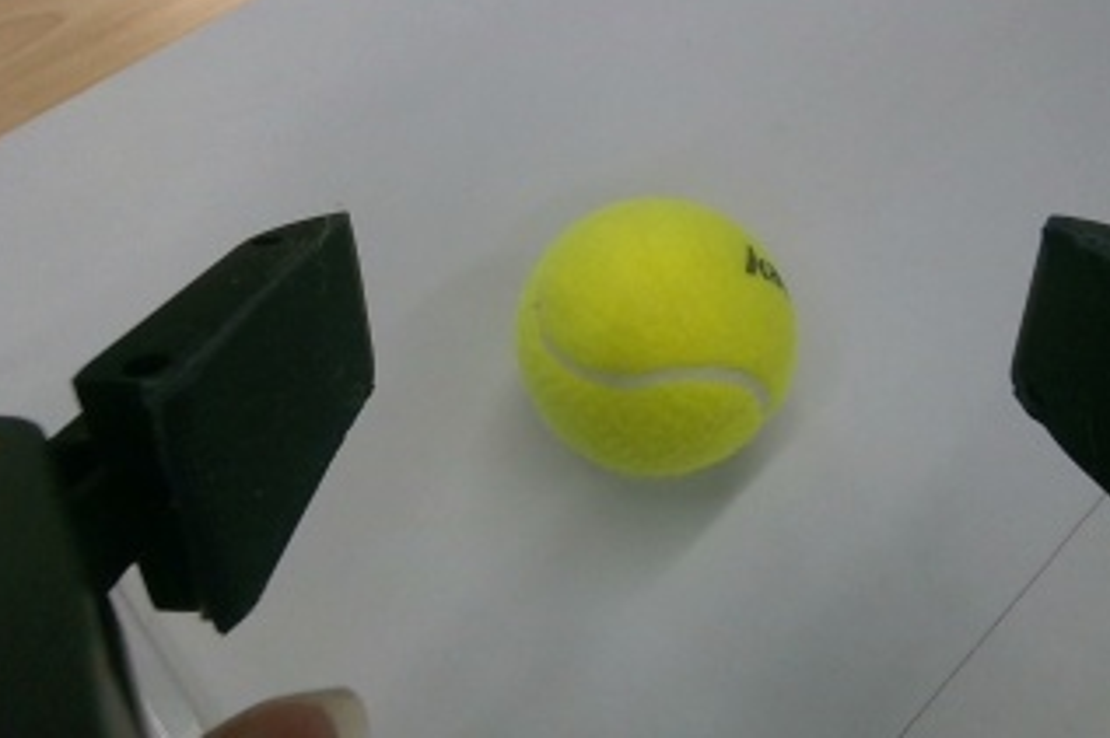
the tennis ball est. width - 60 mm
